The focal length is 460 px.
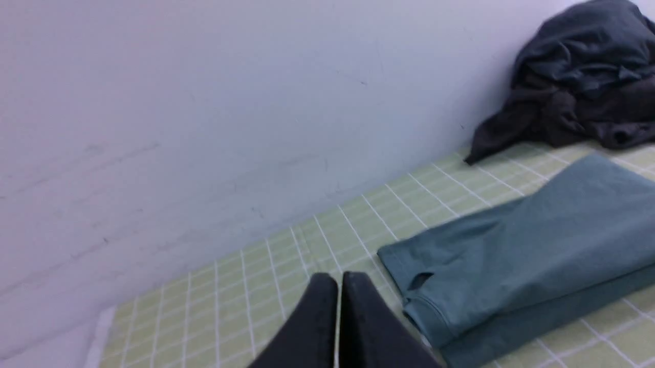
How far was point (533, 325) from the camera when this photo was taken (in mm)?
448

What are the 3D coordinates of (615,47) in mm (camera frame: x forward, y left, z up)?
(720, -445, 222)

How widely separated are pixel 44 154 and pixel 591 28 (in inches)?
34.08

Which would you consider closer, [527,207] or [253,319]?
[527,207]

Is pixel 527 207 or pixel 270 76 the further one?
pixel 270 76

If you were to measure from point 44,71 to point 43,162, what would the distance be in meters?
0.14

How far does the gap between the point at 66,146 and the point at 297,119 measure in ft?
1.17

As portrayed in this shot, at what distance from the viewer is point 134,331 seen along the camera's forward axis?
71.1 cm

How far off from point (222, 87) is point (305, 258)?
30.1 centimetres

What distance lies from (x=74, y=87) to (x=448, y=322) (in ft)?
1.98

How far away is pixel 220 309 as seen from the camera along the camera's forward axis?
2.237 ft

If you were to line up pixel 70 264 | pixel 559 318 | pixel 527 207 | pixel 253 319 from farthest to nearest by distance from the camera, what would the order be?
pixel 70 264 > pixel 253 319 > pixel 527 207 > pixel 559 318

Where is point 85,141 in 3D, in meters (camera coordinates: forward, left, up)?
(0.712, 0.373, 0.074)

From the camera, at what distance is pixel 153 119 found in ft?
2.37

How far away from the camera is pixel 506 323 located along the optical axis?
449 millimetres

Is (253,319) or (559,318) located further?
(253,319)

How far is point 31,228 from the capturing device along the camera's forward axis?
745 millimetres

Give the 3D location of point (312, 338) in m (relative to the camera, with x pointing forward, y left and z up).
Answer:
(0.083, 0.003, -0.027)

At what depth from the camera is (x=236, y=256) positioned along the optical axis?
80.3 centimetres

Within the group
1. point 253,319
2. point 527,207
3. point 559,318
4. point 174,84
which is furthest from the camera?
point 174,84

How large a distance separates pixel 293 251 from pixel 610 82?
561mm

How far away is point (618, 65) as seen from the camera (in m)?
0.73

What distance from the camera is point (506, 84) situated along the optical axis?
86.3cm
